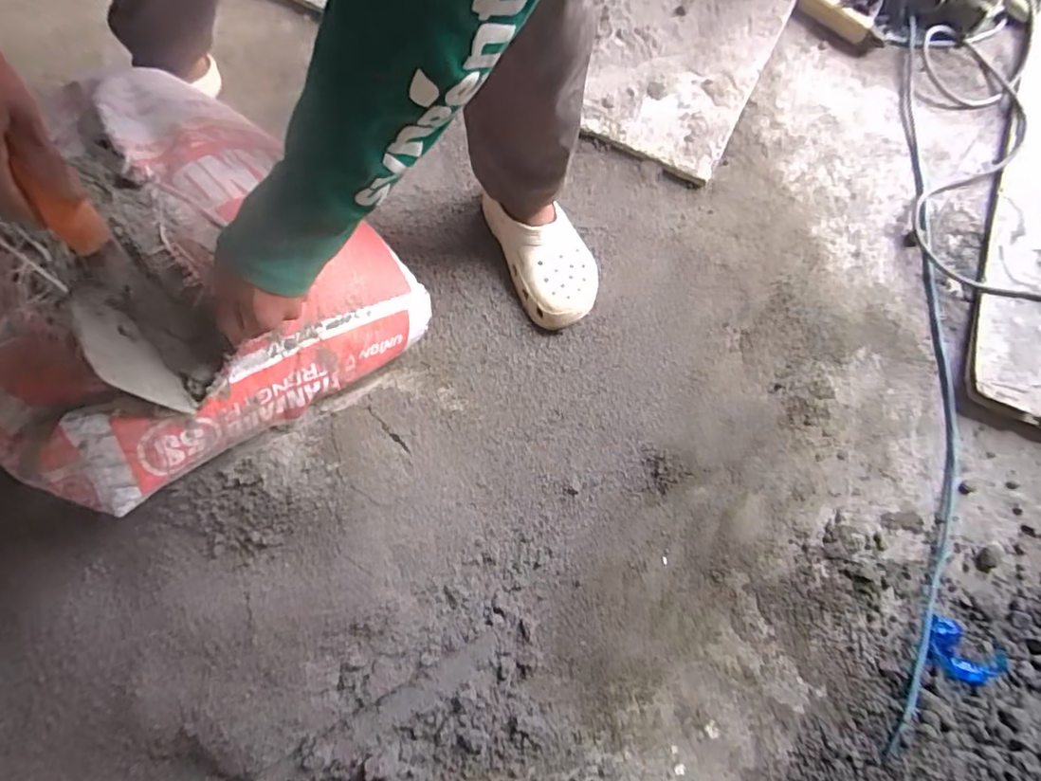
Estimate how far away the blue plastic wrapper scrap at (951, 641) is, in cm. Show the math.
Edge pixels: (931, 624), (1006, 671)
Real size ≈ 10.8 cm
Apparent size = √((1006 − 931)² + (671 − 624)²) = 89 px
Focal length ≈ 590 px
Depth = focal length × real size ÷ apparent size = 590 × 10.8 ÷ 89 = 71.6 cm
